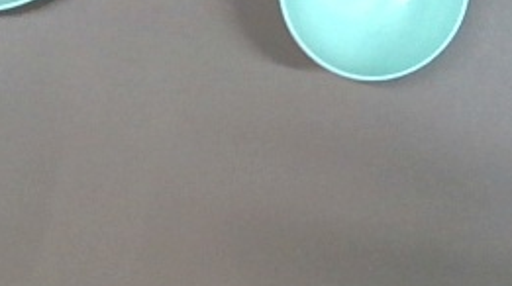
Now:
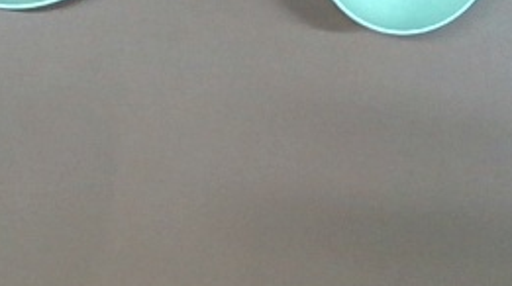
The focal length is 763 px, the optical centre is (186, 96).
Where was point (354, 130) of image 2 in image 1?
[305, 172]
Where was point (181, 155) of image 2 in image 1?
[124, 180]
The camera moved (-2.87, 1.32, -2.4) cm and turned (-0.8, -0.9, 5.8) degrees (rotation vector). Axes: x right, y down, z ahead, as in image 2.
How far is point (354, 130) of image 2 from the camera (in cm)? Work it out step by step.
Same point in image 1: (305, 172)
Lens distortion: small
Corrected for the turn = (305, 172) rotated by (0.8, 0.9, -5.8) degrees = (324, 148)
Parallax in x = 324 - 354 = -30 px
Pixels from centre = 324 - 186 = 138 px
Depth = (focal length * move right - pixels from centre * move ahead) / parallax = (763 * (-2.87) - 138 * (-2.4)) / (-30) = (-2189.81 - (-331.2)) / (-30) = -1858.61 / (-30) = 62.0 cm
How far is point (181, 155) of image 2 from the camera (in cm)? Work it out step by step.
Same point in image 1: (124, 180)
Lens distortion: small
Corrected for the turn = (124, 180) rotated by (0.8, 0.9, -5.8) degrees = (144, 174)
Parallax in x = 144 - 181 = -37 px
Pixels from centre = 144 - 186 = -42 px
Depth = (focal length * move right - pixels from centre * move ahead) / parallax = (763 * (-2.87) - (-42) * (-2.4)) / (-37) = (-2189.81 - 100.8) / (-37) = -2290.61 / (-37) = 61.9 cm
